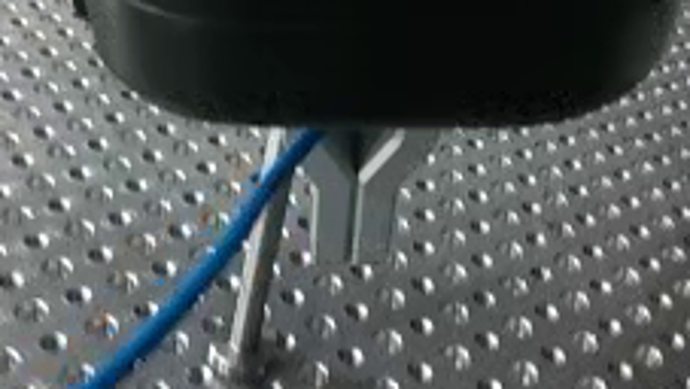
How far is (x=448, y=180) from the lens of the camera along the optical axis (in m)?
0.356

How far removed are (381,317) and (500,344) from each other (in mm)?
36

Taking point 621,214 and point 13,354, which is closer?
point 13,354

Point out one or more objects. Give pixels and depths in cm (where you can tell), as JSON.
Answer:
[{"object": "blue cable", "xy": [132, 347]}, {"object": "thin post", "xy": [256, 287], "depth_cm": 23.4}]

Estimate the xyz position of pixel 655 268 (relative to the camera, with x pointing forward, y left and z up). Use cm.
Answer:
(33.4, -10.9, -2.6)

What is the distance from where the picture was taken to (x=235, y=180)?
32.5 cm

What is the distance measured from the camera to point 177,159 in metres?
0.329

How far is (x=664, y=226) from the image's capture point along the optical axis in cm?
36.1

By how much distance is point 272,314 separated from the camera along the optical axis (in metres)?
0.270

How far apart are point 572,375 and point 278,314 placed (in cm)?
8.8

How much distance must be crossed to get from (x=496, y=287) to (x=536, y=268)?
2.1cm

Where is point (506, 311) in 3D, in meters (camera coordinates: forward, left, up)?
(0.295, -0.051, -0.037)

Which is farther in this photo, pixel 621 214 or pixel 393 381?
pixel 621 214

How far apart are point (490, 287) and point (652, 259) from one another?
70 mm

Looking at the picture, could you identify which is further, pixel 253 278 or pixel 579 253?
pixel 579 253

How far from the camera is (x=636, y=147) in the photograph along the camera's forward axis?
0.408 meters

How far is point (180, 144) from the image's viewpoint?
13.33 inches

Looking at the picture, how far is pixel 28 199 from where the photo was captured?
29.2cm
